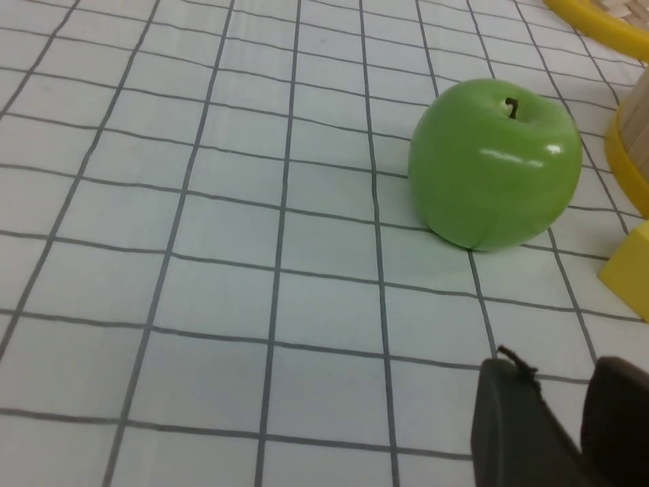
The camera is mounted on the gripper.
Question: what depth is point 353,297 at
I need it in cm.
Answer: ~26.6 cm

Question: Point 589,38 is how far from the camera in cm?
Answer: ~53.6 cm

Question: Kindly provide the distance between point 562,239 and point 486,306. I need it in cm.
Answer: ~7.7 cm

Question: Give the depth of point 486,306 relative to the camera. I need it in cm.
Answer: ~28.0 cm

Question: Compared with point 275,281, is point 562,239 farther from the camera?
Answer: yep

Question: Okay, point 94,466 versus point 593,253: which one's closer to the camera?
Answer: point 94,466

